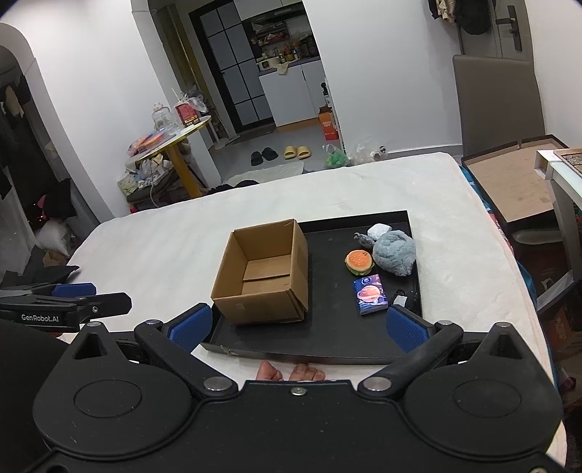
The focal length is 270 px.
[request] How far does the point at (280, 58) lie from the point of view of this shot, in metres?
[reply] 2.282 metres
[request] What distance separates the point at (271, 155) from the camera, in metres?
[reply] 2.164 metres
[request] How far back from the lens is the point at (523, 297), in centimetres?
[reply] 31.7 centimetres
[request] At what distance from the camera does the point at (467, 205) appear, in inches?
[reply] 20.3 inches
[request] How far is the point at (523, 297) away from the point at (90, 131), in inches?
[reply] 81.4 inches
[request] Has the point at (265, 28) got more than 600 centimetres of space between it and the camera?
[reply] Nope
